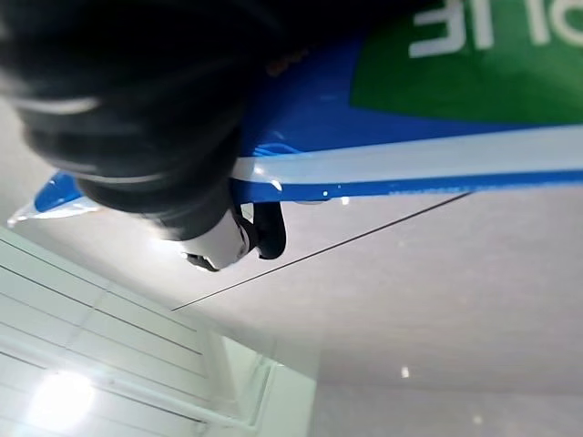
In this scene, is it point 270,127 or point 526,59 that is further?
point 270,127

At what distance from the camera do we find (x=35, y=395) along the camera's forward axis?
1.503 metres

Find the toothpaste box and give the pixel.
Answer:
(401, 137)

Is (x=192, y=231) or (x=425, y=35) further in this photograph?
(x=192, y=231)

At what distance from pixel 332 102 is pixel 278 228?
65 mm

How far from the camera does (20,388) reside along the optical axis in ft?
4.818

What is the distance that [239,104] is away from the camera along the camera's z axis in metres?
0.068

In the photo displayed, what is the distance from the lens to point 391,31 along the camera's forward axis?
64mm

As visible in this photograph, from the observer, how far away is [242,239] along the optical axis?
0.105 m

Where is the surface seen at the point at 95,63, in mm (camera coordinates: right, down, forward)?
(-24, -23, 38)

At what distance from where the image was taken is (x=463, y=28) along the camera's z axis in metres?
0.048

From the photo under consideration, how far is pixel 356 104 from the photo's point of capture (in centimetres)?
6.2

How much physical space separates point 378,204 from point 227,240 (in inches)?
18.54

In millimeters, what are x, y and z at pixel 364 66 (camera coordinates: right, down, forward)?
(20, -37, 64)

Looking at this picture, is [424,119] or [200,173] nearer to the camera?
[424,119]

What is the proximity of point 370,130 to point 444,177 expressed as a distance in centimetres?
1.8

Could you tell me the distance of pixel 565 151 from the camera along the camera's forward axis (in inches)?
1.87
